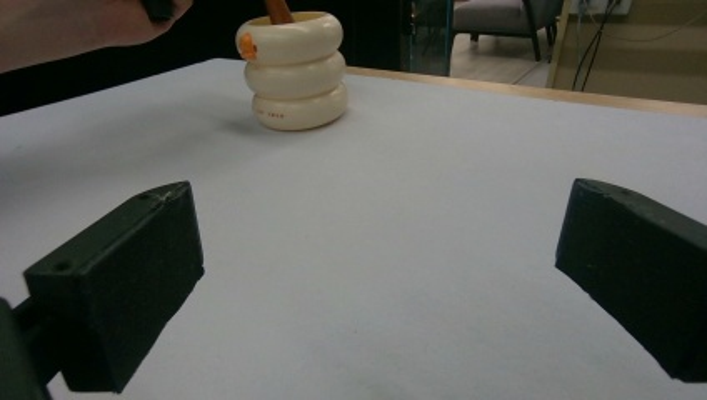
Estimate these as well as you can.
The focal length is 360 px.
The point at (129,260) lies at roughly 6.6 cm from the camera.
Between the point at (689,72) and the point at (155,107), the one more in the foreground is the point at (155,107).
Checking the point at (220,252) against the point at (547,40), the farther from the camera turns out to be the point at (547,40).
The depth of the point at (234,75) exceeds that of the point at (369,99) by 14.8 cm.
